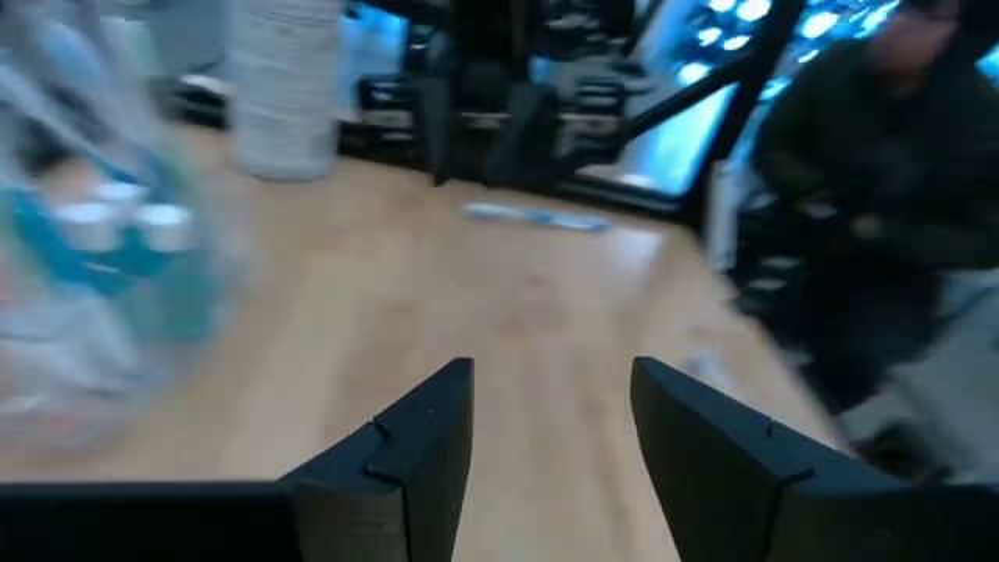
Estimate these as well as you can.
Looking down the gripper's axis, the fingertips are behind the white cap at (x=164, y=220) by 19 cm.
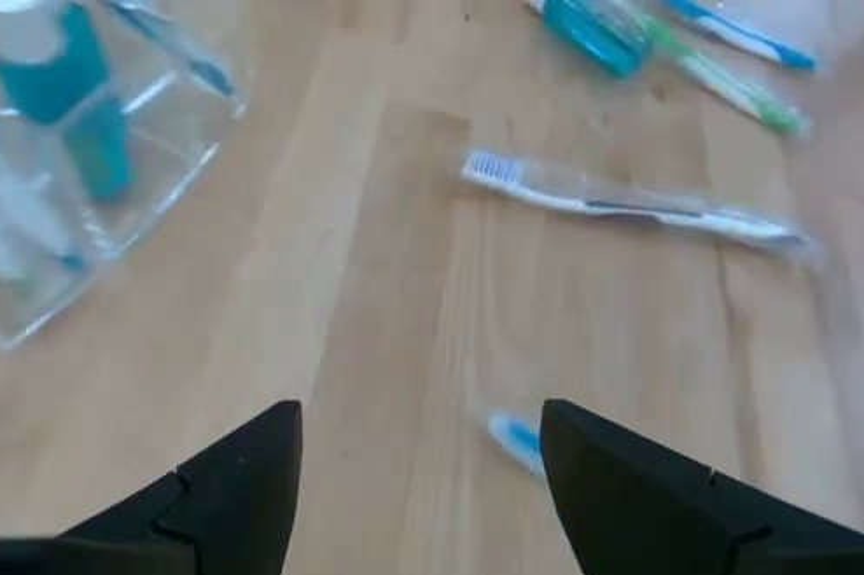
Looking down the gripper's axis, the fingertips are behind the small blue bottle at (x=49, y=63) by 13 cm.
